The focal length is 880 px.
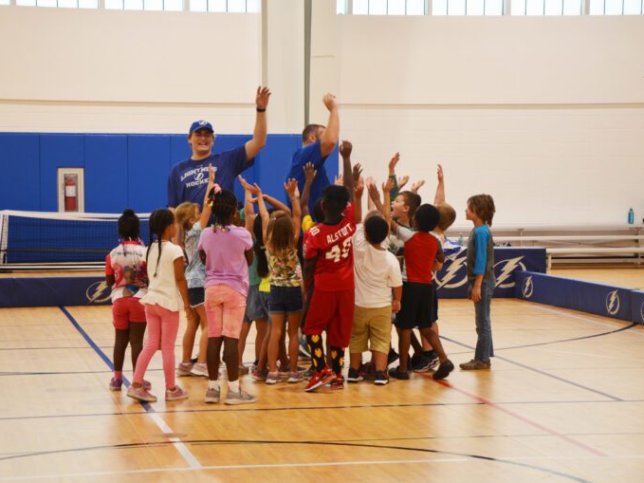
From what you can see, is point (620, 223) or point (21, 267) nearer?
point (21, 267)

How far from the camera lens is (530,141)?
789 inches

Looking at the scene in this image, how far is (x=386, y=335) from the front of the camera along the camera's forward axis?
24.0 ft

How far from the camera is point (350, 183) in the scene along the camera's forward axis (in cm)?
749

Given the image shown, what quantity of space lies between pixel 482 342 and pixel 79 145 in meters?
11.3

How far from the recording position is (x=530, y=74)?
19.8m

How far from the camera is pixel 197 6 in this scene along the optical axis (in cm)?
1935

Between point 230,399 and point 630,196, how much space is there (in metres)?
15.9

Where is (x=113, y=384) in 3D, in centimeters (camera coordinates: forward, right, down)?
(709, -169, 116)

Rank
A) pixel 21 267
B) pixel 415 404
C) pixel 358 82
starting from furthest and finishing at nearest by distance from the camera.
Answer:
1. pixel 358 82
2. pixel 21 267
3. pixel 415 404

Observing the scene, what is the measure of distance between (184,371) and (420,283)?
2.24 metres

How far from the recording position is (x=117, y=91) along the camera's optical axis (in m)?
18.6

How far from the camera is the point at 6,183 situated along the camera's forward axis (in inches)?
666

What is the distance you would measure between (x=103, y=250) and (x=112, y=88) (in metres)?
4.31

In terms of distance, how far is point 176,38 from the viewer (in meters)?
18.9

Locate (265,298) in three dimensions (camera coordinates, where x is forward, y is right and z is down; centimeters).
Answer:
(767, -50, 50)

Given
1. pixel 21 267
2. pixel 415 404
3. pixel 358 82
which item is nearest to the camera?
pixel 415 404

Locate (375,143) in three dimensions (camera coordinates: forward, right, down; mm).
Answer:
(19527, 1183, -2176)

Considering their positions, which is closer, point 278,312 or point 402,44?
point 278,312

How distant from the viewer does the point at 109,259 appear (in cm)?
688

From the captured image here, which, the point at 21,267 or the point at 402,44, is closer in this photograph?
the point at 21,267

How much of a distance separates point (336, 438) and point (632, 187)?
16.5 m

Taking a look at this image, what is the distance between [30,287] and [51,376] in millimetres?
5471
